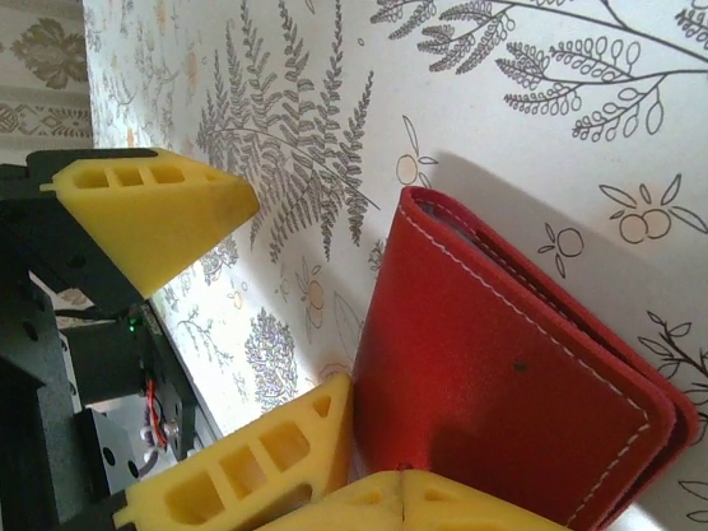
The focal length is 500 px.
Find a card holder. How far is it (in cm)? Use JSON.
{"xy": [492, 385], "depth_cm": 9.3}
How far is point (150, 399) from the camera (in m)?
0.381
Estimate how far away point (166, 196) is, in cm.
16.7
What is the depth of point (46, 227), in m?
0.154
